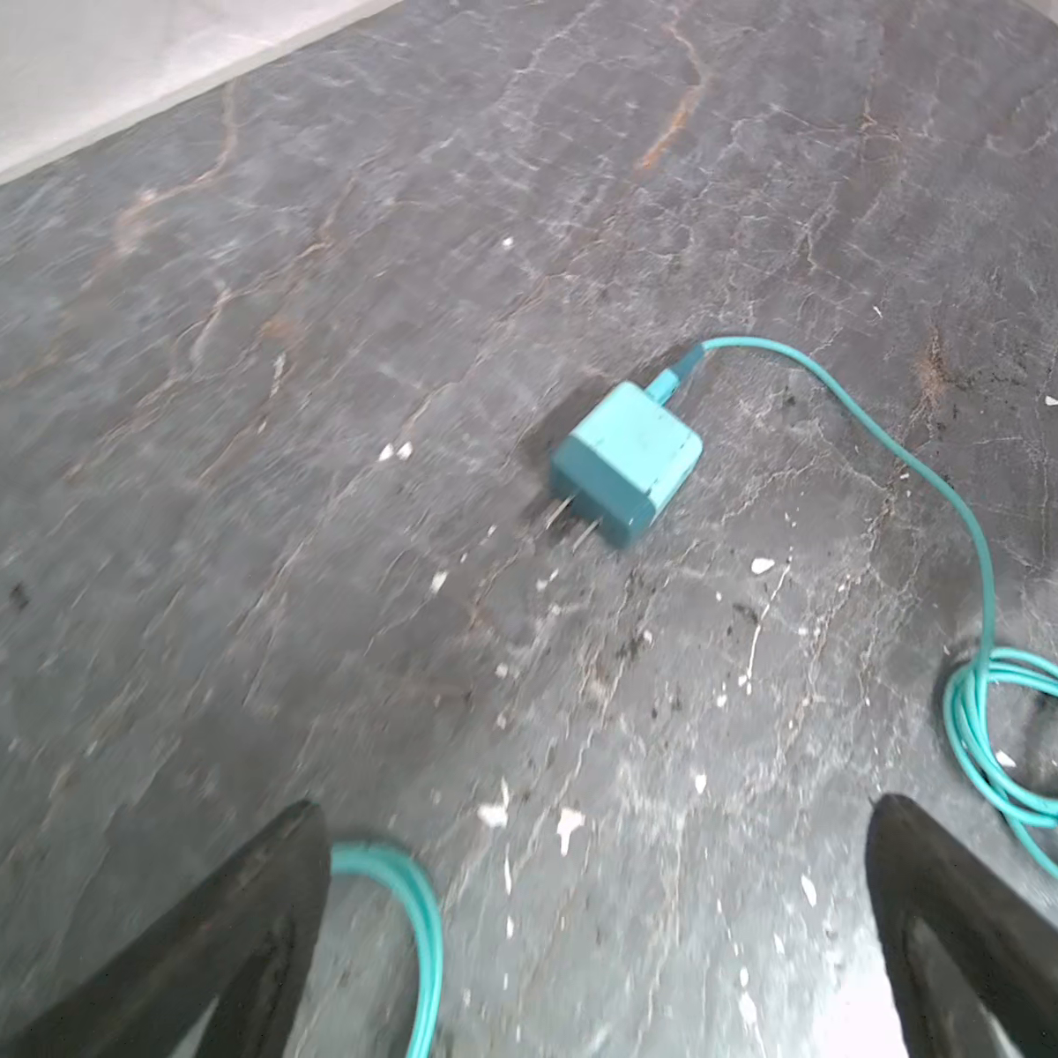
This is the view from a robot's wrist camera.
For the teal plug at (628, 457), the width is 5 cm.
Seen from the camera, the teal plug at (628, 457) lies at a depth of 21 cm.
